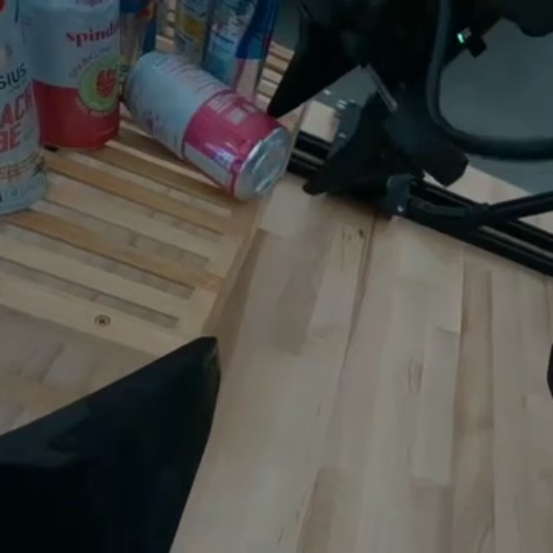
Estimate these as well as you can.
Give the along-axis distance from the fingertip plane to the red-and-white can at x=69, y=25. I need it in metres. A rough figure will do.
0.23
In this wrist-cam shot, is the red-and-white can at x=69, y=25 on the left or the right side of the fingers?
left
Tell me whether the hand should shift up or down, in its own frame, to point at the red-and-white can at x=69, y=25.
up
